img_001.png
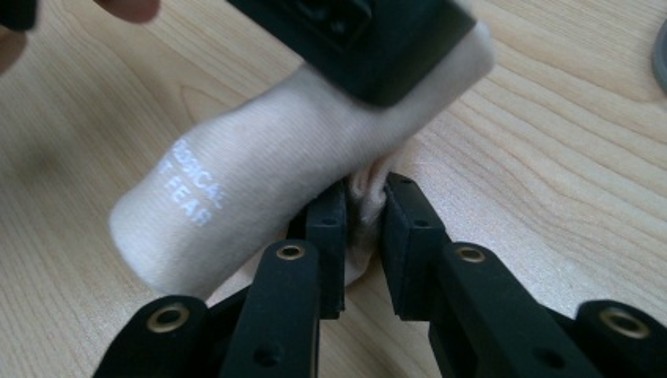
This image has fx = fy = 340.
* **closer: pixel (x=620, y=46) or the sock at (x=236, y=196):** sock at (x=236, y=196)
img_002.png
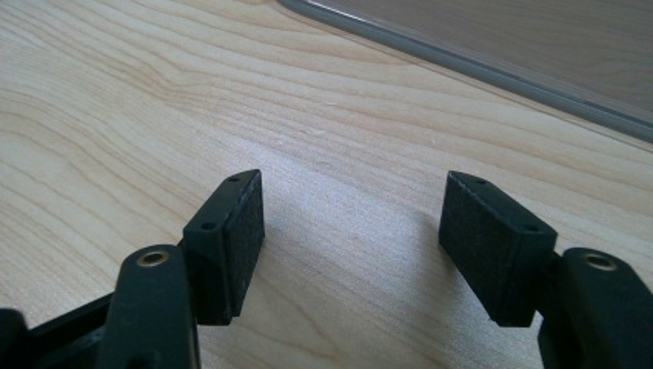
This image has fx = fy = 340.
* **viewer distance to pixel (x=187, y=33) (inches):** 6
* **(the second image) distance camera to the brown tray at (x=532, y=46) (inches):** 6
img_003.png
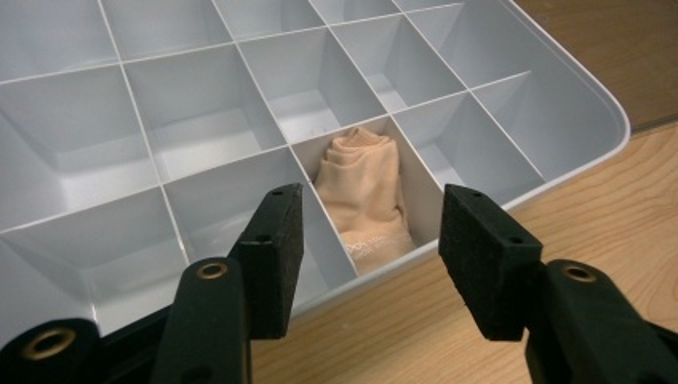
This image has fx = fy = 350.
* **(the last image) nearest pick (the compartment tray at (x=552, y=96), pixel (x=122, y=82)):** pixel (x=122, y=82)
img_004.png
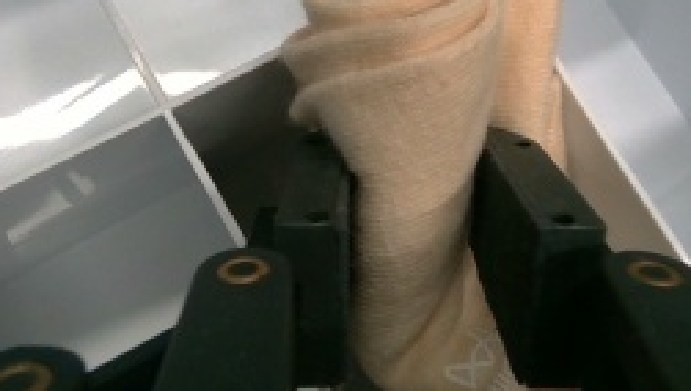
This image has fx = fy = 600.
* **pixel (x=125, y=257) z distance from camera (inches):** 5
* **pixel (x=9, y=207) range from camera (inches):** 4
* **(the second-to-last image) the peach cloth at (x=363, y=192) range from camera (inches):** 7
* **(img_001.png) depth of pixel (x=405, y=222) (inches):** 3
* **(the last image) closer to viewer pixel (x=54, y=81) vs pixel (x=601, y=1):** pixel (x=54, y=81)
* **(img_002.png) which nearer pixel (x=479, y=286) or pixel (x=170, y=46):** pixel (x=479, y=286)
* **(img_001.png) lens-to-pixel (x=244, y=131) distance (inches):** 3
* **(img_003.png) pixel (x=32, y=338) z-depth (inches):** 2
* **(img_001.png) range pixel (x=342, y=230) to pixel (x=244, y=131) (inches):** 1
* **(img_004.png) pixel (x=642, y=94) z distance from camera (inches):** 6
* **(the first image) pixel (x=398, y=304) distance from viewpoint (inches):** 3
